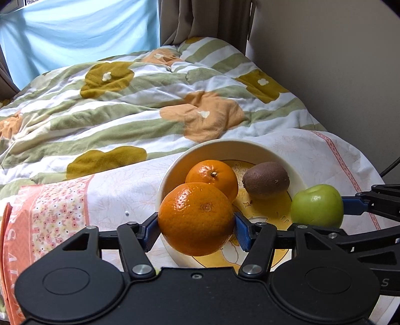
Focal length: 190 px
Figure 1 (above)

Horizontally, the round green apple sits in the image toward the right.
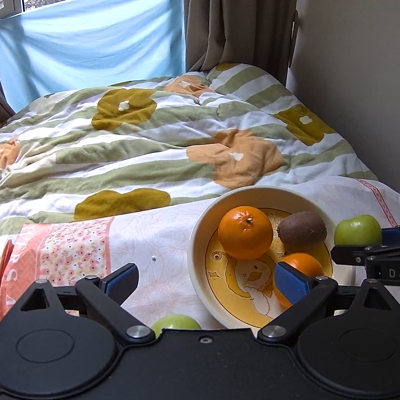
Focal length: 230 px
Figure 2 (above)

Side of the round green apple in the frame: right.
